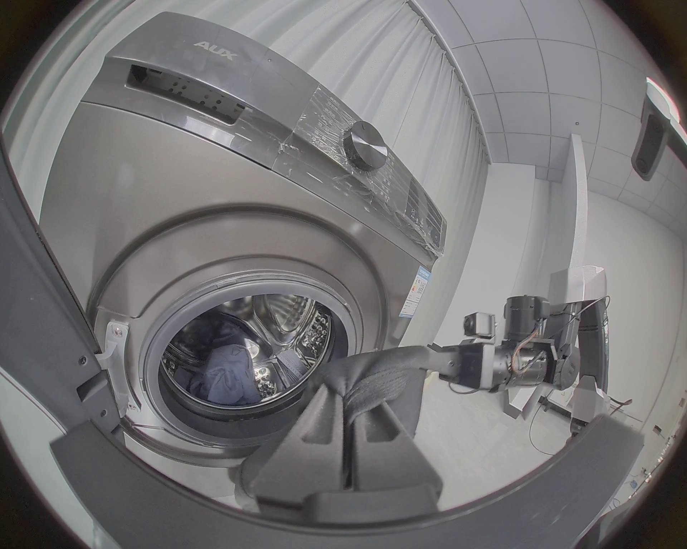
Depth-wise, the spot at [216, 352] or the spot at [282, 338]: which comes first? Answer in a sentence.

It looks like the spot at [216, 352] is nearer.

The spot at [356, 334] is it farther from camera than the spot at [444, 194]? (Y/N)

N

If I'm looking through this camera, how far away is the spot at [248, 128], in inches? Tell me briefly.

Maybe 4.9 inches.

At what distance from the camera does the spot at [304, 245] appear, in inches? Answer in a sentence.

I'd estimate 8.2 inches.

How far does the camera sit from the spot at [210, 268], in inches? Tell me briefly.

Maybe 6.1 inches.

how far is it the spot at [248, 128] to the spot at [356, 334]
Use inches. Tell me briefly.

Roughly 12.4 inches.

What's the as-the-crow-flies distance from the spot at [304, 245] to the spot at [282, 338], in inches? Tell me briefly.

18.4 inches or so.

